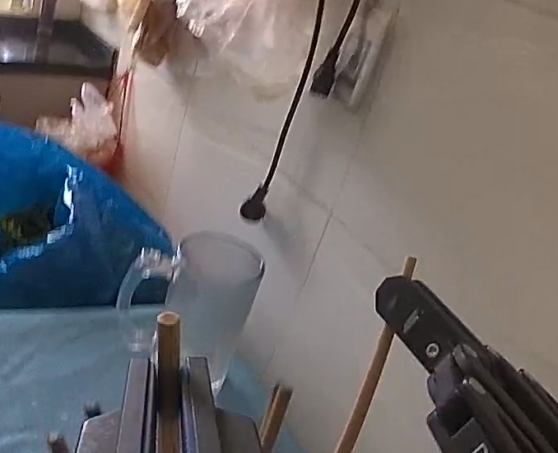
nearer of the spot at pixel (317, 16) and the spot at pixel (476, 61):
the spot at pixel (476, 61)
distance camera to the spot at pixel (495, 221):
42.7 centimetres
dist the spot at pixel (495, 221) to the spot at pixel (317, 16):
32.6 centimetres
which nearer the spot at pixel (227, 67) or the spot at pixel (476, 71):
the spot at pixel (476, 71)
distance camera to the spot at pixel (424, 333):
17.8 centimetres
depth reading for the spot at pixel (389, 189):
53.0 centimetres
